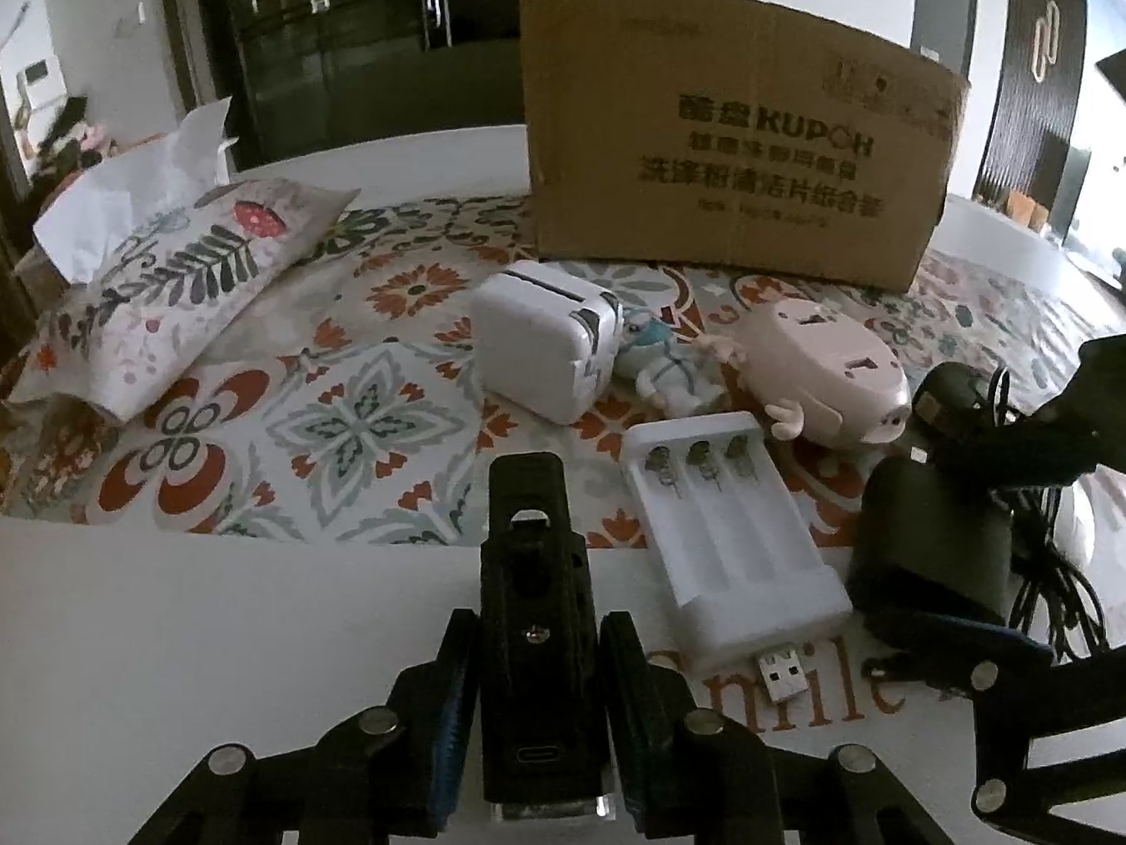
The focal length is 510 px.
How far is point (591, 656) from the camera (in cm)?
10.3
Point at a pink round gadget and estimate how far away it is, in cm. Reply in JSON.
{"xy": [821, 365], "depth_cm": 13.8}
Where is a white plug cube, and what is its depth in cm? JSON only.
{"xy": [546, 348], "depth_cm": 14.8}
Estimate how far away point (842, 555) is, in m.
0.139
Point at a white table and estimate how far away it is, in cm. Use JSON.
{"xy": [130, 682], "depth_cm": 11.9}
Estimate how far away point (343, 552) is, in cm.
14.7
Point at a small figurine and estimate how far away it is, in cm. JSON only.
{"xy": [655, 357], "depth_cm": 16.8}
